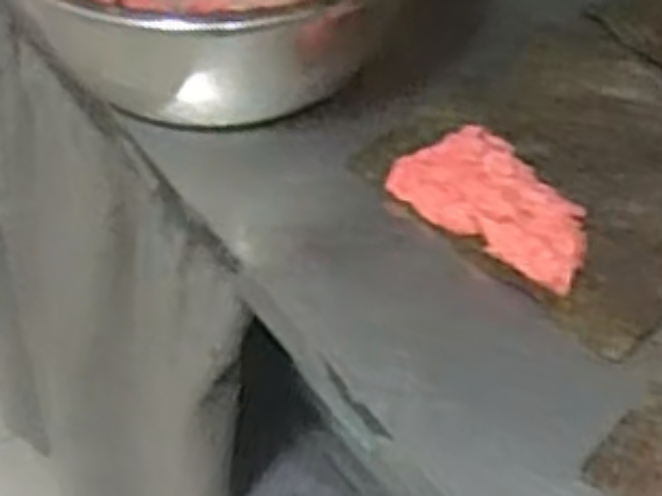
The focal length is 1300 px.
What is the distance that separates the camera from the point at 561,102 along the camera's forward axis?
0.785 meters

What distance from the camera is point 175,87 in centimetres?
75.7

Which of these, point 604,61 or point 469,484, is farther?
point 604,61

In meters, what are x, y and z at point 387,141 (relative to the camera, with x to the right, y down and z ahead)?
(0.033, -0.063, 0.766)

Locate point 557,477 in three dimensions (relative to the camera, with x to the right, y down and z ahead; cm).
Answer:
(11.0, 11.1, 62.6)

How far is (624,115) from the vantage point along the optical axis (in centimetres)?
78.0

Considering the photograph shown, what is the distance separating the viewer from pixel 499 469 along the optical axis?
2.055 feet

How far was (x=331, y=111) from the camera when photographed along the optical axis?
2.548 feet

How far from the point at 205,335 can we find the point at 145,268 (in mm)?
108

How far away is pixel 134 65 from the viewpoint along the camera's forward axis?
742 mm

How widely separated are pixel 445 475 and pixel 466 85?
0.268 m

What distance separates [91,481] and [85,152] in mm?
407

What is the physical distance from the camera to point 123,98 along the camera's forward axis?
2.519 feet

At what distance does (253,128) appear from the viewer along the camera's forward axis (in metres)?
0.775

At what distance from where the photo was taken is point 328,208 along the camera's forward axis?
75.2 cm

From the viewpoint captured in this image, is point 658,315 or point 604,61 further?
point 604,61

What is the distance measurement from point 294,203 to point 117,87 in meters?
0.124

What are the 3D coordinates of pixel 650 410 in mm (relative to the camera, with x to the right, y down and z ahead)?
(160, 82, 647)

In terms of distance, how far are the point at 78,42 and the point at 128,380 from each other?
342mm

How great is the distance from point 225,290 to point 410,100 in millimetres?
166

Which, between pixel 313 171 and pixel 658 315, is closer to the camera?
pixel 658 315
